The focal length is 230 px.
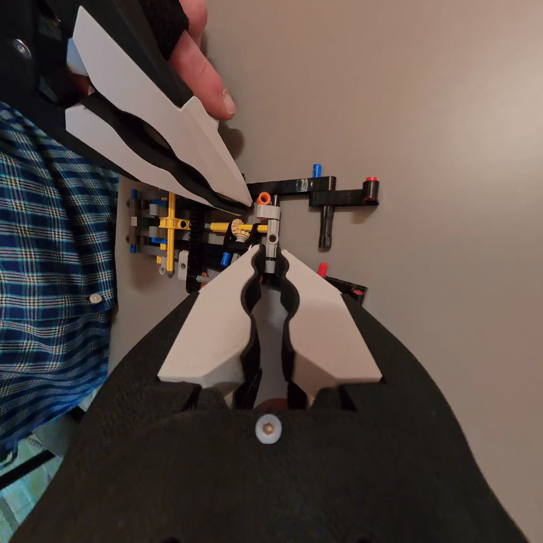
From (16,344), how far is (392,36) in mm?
333

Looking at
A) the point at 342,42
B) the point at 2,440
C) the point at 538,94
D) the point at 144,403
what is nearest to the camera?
the point at 144,403

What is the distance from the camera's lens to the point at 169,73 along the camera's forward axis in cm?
9.6

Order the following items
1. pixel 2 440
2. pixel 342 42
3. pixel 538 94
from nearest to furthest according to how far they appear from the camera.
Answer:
pixel 538 94, pixel 342 42, pixel 2 440

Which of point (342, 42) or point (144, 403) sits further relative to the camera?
point (342, 42)

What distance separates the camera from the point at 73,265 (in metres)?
0.214

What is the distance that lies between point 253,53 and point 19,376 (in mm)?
319

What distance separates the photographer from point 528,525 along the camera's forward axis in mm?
107

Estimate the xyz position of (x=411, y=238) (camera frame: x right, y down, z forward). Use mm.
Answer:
(73, -17, 119)

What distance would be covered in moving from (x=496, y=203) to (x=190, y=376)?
0.469 feet

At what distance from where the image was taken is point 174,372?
2.53 inches

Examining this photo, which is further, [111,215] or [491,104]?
[111,215]

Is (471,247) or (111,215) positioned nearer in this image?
(471,247)

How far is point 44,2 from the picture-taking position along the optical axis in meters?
0.086

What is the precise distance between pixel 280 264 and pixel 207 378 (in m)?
0.075

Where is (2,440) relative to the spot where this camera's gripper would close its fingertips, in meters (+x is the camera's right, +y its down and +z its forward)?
(-0.253, 0.174, 0.061)

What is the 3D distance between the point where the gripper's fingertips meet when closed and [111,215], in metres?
0.209

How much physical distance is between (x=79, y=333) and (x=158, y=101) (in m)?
0.233

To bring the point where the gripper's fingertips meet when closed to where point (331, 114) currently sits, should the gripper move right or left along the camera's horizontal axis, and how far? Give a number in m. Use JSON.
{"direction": "right", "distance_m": 0.034}

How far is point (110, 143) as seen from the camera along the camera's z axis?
0.123 metres

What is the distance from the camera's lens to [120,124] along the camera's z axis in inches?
4.66

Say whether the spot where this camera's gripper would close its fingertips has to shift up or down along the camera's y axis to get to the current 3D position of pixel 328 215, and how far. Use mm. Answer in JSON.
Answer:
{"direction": "up", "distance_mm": 18}

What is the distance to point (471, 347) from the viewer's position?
11.2 centimetres

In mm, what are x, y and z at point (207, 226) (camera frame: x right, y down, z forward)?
(-50, -35, 177)

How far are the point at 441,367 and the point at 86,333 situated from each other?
303 mm

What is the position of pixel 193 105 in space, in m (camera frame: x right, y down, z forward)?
(-0.037, -0.077, 0.106)

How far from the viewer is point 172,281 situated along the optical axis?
0.688 ft
